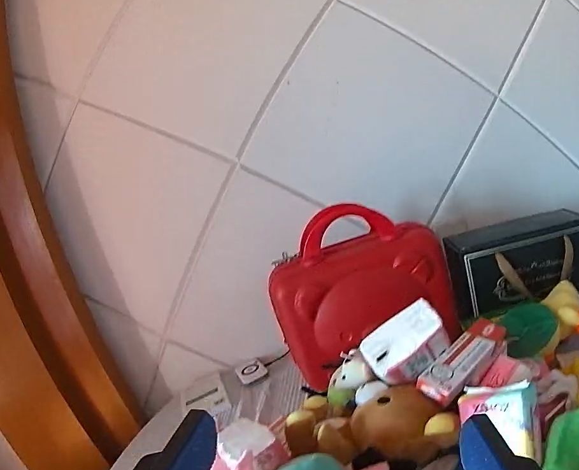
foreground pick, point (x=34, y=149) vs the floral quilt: Not in view.
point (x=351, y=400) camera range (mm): 433
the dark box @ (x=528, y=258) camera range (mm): 582
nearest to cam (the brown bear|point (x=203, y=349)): brown bear
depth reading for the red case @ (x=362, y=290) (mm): 574
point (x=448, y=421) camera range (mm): 317
